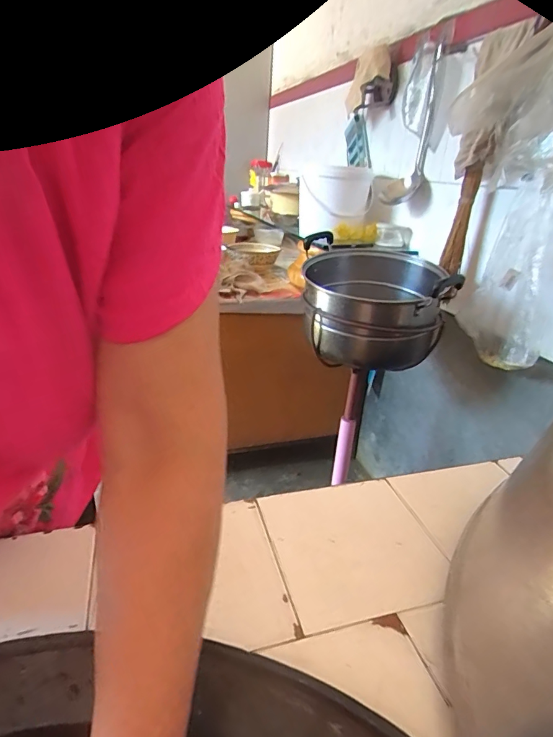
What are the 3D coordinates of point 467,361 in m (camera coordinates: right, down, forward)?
(0.499, -0.019, 1.134)

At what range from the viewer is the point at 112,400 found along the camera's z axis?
24.9 cm

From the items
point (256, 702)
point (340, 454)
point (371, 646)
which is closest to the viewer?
point (256, 702)

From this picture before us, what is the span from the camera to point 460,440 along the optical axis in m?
1.135

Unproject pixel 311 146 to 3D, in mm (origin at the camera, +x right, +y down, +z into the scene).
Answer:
(145, -921, 1801)

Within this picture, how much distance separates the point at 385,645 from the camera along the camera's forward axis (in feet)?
1.031

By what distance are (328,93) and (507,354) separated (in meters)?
1.406

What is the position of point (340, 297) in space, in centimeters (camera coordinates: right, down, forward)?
(12.6, -14.1, 86.1)

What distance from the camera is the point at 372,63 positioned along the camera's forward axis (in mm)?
1282

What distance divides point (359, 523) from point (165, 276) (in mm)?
313

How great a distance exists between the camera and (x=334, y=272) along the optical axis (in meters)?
1.048

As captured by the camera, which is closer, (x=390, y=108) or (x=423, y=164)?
(x=423, y=164)

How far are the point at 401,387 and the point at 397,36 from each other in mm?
1069

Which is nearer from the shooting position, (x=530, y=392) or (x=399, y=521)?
(x=399, y=521)

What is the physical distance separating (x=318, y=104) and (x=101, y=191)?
6.187ft

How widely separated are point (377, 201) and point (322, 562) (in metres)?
1.189

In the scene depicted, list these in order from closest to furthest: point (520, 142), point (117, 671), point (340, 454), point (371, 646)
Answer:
point (117, 671)
point (371, 646)
point (520, 142)
point (340, 454)

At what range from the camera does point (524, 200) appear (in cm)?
76.7

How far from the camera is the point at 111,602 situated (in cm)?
23.5

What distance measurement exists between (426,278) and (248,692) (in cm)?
88.3

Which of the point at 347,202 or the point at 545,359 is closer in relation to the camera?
the point at 545,359

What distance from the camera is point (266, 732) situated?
0.890 ft

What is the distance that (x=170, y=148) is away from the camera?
0.679ft
